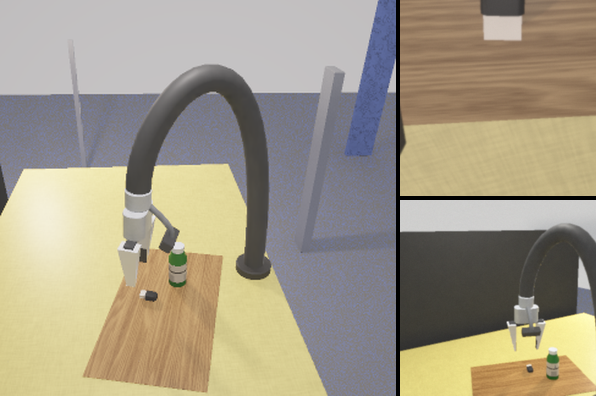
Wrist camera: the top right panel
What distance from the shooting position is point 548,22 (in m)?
0.174

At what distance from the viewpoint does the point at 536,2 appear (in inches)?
6.62

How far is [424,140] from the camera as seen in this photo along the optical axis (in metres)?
0.221

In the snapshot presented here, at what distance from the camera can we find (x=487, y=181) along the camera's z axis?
0.238 metres

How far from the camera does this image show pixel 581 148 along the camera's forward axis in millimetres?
219

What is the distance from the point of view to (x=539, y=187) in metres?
0.240
